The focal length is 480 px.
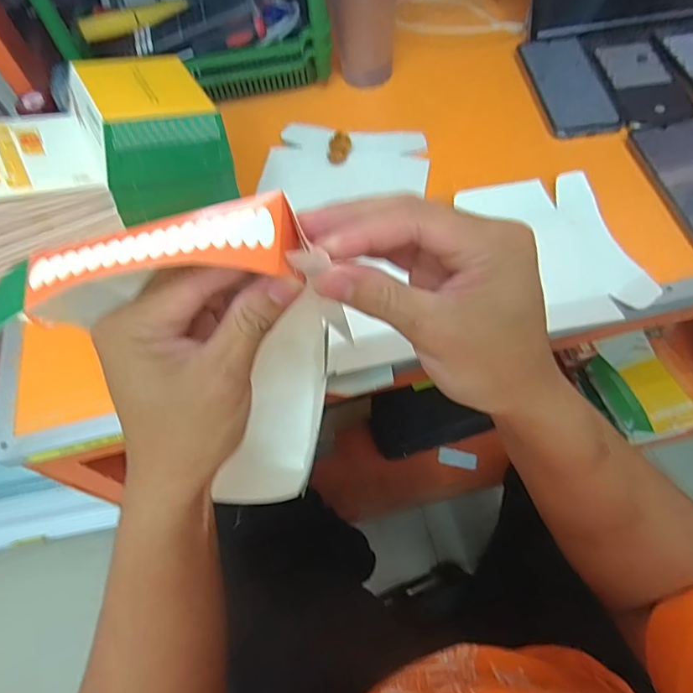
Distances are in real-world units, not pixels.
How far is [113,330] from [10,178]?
25.6 cm

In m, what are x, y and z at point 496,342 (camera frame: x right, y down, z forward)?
(0.065, -0.001, 0.210)

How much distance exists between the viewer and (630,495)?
0.272m

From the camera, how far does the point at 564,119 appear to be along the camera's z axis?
1.750ft

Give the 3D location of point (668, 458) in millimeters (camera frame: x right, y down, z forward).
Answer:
(820, 286, 1220)

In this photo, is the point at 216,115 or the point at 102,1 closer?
the point at 216,115

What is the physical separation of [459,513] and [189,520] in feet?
3.327

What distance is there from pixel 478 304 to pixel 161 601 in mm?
227

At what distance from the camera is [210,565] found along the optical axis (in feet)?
0.908

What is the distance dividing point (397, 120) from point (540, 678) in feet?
1.899

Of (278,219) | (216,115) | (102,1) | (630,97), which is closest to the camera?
(278,219)

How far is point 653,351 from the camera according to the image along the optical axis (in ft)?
3.087

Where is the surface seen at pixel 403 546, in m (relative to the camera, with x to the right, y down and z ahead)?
(0.138, 0.486, 1.164)

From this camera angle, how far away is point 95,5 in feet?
2.001

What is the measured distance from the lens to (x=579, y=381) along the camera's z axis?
0.979 meters

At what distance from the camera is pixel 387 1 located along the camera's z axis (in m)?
0.540

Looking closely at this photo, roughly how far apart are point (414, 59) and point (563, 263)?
32.6 centimetres

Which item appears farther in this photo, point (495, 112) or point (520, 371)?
point (495, 112)

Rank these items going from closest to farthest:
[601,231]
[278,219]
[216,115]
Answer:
[278,219] → [216,115] → [601,231]

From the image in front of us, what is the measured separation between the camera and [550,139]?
1.750ft

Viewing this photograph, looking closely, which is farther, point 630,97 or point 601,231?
point 630,97

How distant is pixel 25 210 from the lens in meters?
0.379

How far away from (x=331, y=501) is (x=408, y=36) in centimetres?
77.4
